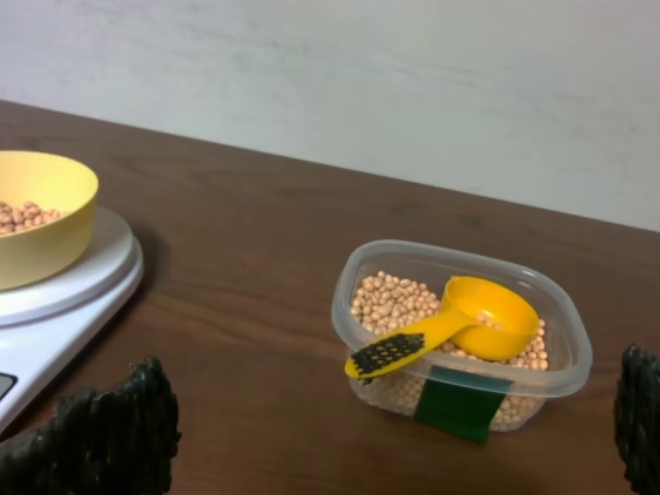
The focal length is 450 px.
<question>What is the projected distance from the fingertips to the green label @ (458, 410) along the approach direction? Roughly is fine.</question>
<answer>Around 5 inches</answer>
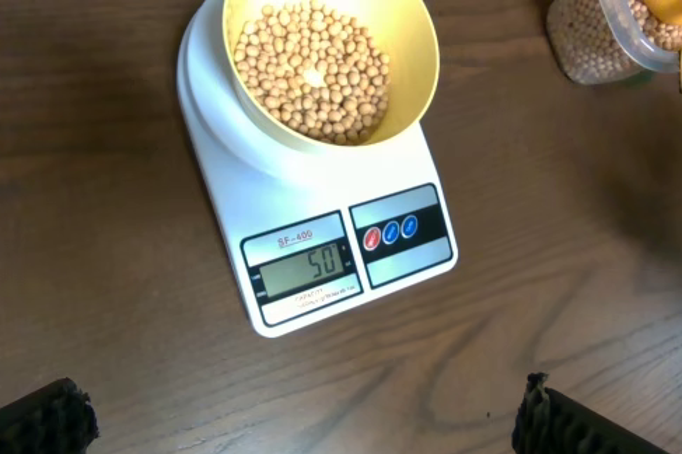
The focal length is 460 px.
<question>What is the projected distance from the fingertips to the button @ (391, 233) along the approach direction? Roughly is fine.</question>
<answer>Around 8 inches</answer>
